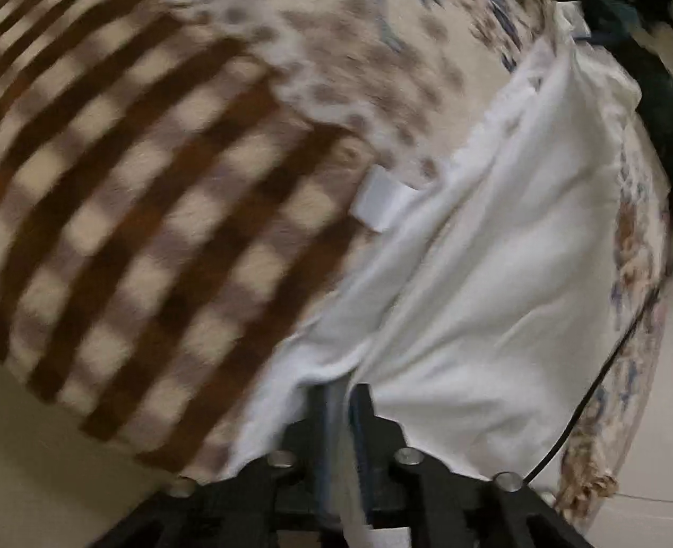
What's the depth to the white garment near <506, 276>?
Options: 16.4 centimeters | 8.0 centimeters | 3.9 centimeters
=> 16.4 centimeters
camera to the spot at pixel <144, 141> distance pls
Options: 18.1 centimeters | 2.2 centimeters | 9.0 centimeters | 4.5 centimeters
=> 9.0 centimeters
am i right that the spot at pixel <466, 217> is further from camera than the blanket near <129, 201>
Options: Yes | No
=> Yes
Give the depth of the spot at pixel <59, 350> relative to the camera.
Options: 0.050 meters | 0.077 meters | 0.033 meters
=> 0.077 meters
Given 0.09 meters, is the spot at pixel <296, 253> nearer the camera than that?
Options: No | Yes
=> No
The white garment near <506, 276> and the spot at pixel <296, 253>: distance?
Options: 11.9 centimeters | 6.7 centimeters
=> 11.9 centimeters
